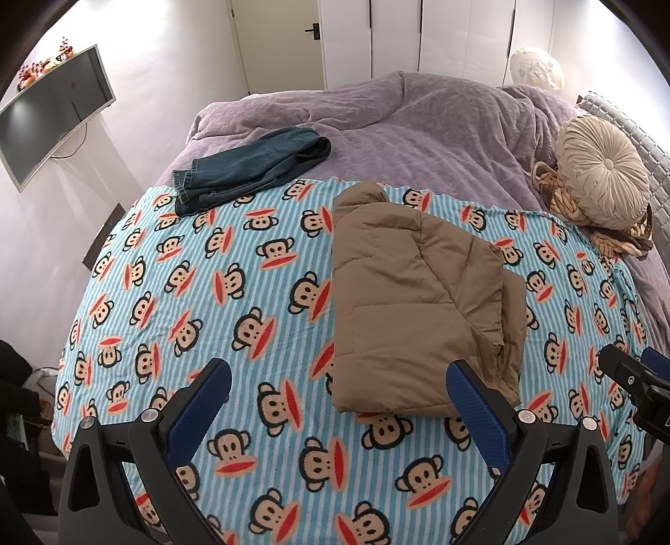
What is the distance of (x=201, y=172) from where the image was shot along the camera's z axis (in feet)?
1.986

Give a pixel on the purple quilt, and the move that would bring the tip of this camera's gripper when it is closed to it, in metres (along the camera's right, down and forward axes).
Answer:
(398, 122), offset (0.231, -0.645, 0.675)

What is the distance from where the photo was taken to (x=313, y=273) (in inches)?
18.27

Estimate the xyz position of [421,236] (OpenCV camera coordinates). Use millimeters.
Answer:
(127, -73, 365)

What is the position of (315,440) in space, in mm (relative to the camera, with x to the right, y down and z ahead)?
(-30, 220, 319)

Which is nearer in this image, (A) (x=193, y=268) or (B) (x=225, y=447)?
(B) (x=225, y=447)

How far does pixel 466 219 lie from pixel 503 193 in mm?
212

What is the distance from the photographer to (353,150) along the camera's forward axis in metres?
0.695

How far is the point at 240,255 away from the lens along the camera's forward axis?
492mm

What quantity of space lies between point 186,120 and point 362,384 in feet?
7.408

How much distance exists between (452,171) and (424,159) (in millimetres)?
92

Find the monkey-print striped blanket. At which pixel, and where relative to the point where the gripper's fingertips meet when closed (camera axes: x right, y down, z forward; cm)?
(209, 293), offset (-24.1, -2.0, 31.6)

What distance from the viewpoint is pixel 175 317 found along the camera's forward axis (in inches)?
16.78

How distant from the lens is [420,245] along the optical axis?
0.367 m

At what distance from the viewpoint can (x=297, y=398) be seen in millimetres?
355

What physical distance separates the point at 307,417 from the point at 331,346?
0.384ft

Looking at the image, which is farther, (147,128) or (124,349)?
(147,128)

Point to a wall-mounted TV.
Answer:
(55, 112)

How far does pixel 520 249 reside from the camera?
1.640 ft

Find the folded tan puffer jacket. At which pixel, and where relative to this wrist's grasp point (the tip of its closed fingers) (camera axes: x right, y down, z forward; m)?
[414, 302], offset (0.097, -0.014, 0.183)

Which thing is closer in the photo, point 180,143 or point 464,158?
point 464,158
